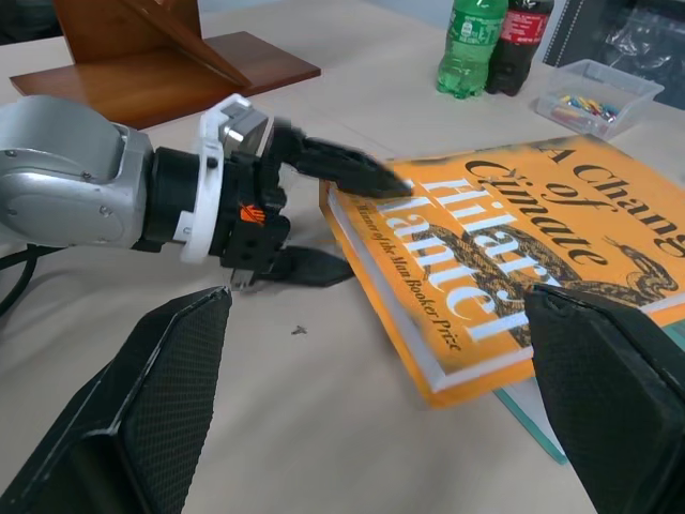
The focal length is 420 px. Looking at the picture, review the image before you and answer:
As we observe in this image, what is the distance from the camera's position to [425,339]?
0.628ft

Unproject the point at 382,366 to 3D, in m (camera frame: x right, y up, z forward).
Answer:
(0.027, -0.064, 0.242)

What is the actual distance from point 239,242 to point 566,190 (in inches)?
8.41

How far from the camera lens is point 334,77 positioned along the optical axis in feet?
1.709

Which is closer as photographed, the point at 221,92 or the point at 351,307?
the point at 351,307

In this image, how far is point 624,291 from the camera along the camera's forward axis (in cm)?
21.4

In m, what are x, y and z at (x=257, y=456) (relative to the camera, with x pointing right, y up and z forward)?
(-0.037, -0.097, 0.201)

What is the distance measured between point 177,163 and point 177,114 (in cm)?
25.3

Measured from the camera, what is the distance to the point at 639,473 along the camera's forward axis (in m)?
0.061

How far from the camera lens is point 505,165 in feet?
0.968

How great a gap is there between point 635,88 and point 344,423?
1.664ft

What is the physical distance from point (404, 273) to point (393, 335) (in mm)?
33

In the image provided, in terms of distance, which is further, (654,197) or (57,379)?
(654,197)

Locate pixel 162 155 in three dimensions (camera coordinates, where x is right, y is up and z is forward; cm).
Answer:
(-8.8, 5.1, 21.4)

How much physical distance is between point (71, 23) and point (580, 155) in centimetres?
55.0

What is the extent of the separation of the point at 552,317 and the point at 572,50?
86.8 cm

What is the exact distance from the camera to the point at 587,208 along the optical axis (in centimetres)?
26.3

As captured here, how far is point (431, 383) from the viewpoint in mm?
186

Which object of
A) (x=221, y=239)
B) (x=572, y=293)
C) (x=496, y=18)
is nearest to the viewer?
(x=572, y=293)

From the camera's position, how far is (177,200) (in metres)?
0.212

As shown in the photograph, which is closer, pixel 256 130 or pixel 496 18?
pixel 256 130

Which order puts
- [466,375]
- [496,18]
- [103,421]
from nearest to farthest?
[103,421] < [466,375] < [496,18]

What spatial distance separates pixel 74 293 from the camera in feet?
0.860
